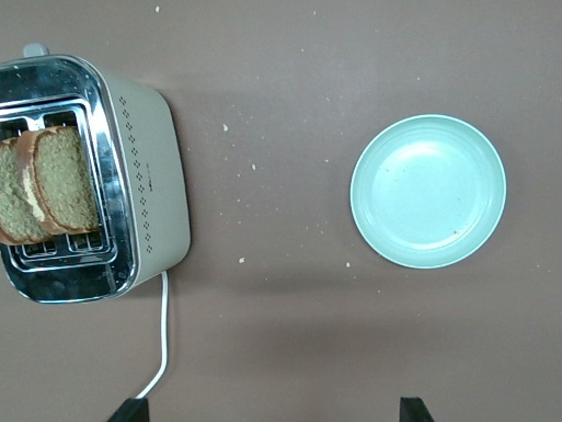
- To get to the bread slice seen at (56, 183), does the toaster need to travel up or down in the frame?
- down
- Is the gripper located left or right of the bread slice in the camera view?
- right
- Looking across the image horizontally, which side of the gripper fingers is the toaster on?
- left
